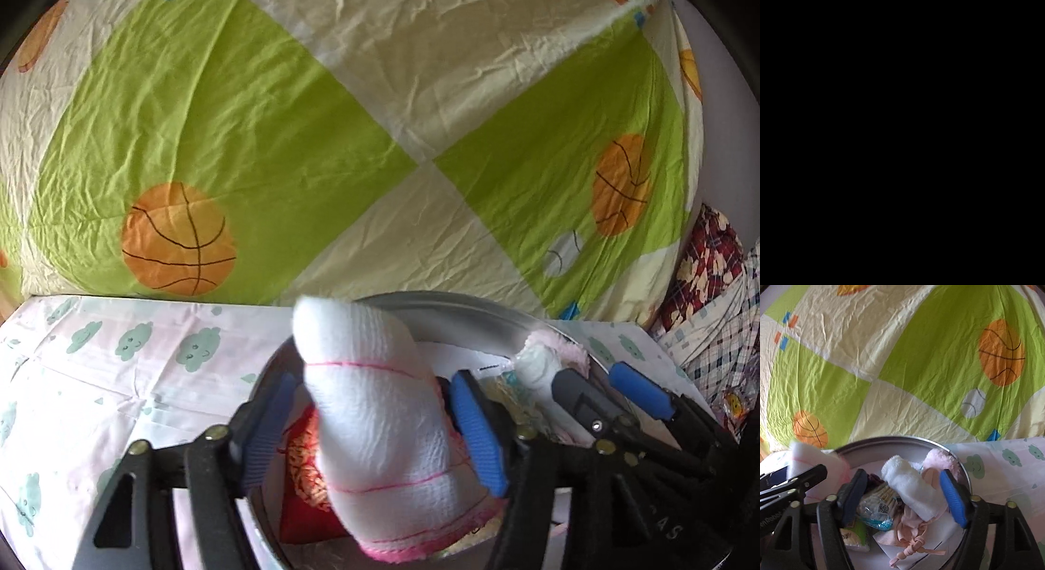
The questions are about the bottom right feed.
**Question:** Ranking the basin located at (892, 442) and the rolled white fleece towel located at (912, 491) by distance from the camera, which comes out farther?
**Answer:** The basin

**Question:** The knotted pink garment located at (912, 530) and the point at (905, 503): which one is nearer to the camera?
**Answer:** The knotted pink garment located at (912, 530)

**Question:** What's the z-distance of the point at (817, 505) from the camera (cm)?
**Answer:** 5.9 cm

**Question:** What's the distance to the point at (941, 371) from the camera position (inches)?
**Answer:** 10.1 in

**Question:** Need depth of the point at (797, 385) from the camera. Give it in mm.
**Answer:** 269 mm

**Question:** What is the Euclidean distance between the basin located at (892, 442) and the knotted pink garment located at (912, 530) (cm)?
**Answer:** 18.0 cm

